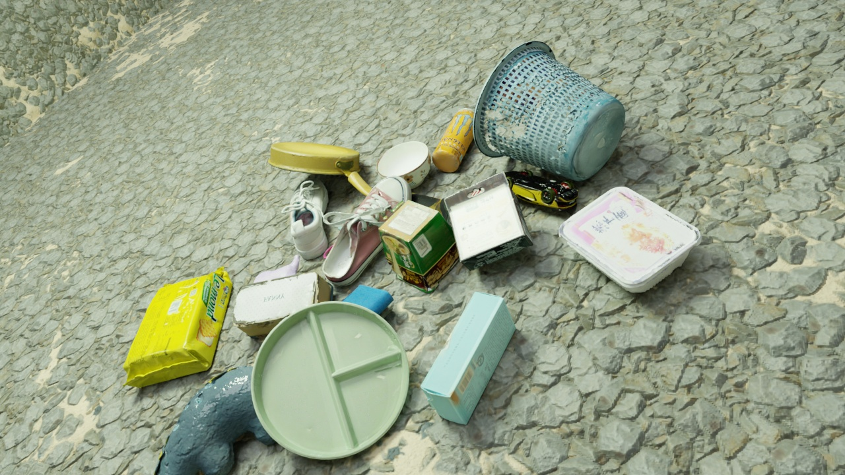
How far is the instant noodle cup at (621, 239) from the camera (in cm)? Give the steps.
Edge pixels: (589, 203), (675, 269)
Real span across the view ≈ 16.1 cm
Span in pixels = √((675 - 589)² + (269 - 203)²) = 108 px
Focal length ≈ 610 px
Distance from the camera = focal length × real span / span in pixels = 610 × 16.1 / 108 = 90.9 cm
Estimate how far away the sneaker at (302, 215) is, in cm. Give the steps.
Edge pixels: (306, 180), (305, 260)
Real span across the view ≈ 16.5 cm
Span in pixels = √((306 - 305)² + (260 - 180)²) = 80 px
Distance from the camera = focal length × real span / span in pixels = 610 × 16.5 / 80 = 125.8 cm
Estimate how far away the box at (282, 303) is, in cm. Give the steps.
Edge pixels: (235, 324), (324, 277)
Real span across the view ≈ 17.7 cm
Span in pixels = √((324 - 235)² + (324 - 277)²) = 101 px
Distance from the camera = focal length × real span / span in pixels = 610 × 17.7 / 101 = 106.9 cm
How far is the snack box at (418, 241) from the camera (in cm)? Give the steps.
Edge pixels: (387, 218), (450, 270)
Real span across the view ≈ 13.9 cm
Span in pixels = √((450 - 387)² + (270 - 218)²) = 82 px
Distance from the camera = focal length × real span / span in pixels = 610 × 13.9 / 82 = 103.4 cm
